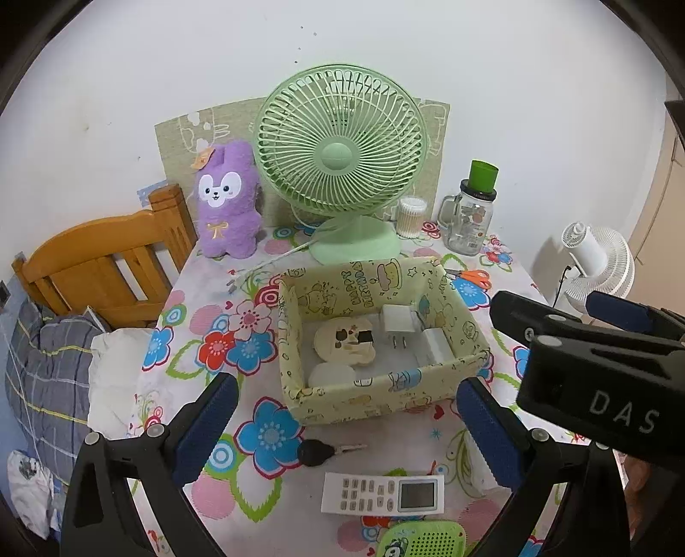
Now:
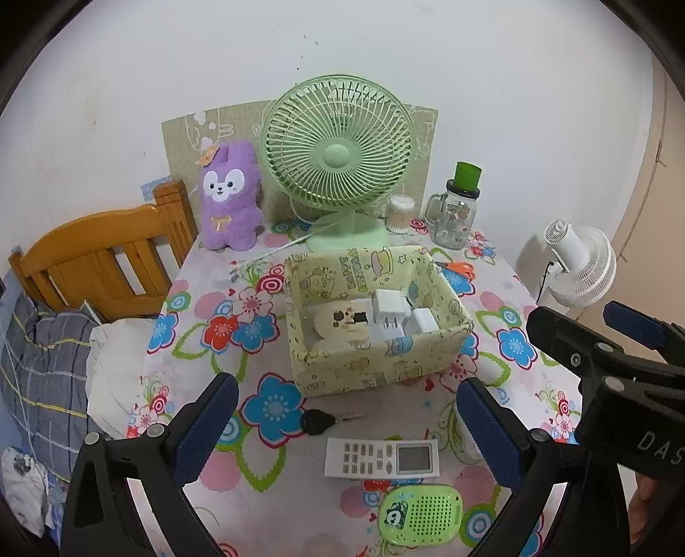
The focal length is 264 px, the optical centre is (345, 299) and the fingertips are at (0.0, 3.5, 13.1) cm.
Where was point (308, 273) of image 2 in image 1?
[307, 289]
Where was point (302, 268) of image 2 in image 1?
[299, 284]
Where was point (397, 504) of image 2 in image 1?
[397, 540]
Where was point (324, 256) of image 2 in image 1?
[324, 271]
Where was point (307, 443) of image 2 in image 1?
[304, 475]
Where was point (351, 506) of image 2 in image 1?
[349, 540]
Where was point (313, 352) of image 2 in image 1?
[306, 390]
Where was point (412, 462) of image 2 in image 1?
[415, 500]
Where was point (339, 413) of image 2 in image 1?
[339, 443]
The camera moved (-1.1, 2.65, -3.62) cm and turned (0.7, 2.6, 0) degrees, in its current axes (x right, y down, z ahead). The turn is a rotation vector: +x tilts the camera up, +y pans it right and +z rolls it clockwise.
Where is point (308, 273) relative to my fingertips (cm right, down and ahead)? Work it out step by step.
Match in image 1: (307, 289)
Lens distortion: small
With the camera's turn undone = (307, 289) rotated by (-0.7, -2.6, 0) degrees = (295, 292)
Shift in y = 292 − 273 = 19 px
Pixels from centre = 292 − 299 = -7 px
Depth = (focal length × move down − pixels from centre × move ahead) / shift = (264 × 2.65 − (-7) × (-3.62)) / 19 = (699.6 − 25.34) / 19 = 674.26 / 19 = 35.5 cm
Right of the camera = (x − centre x) × depth / focal length = (308 − 345) × 35.5 / 264 = -5.0 cm
Down from the camera = (y − centre y) × depth / focal length = (273 − 299) × 35.5 / 264 = -3.5 cm
Offset = (right, down, depth) − fingertips = (-5.0, -3.5, 35.5) − (0.0, 3.5, 13.1) = (-5.0, -7.0, 22.4) cm
Between the fingers? no
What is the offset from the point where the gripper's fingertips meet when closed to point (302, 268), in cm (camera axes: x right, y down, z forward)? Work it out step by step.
Match in image 1: (299, 284)
Lens distortion: small
With the camera's turn undone = (299, 284) rotated by (-0.7, -2.6, 0) degrees = (287, 287)
Shift in y = 287 − 268 = 19 px
Pixels from centre = 287 − 299 = -12 px
Depth = (focal length × move down − pixels from centre × move ahead) / shift = (264 × 2.65 − (-12) × (-3.62)) / 19 = (699.6 − 43.44) / 19 = 656.16 / 19 = 34.5 cm
Right of the camera ≈ -5.8 cm
Down from the camera ≈ -4.2 cm
Offset = (right, down, depth) − fingertips = (-5.8, -4.2, 34.5) − (0.0, 3.5, 13.1) = (-5.8, -7.7, 21.4) cm
Between the fingers? no
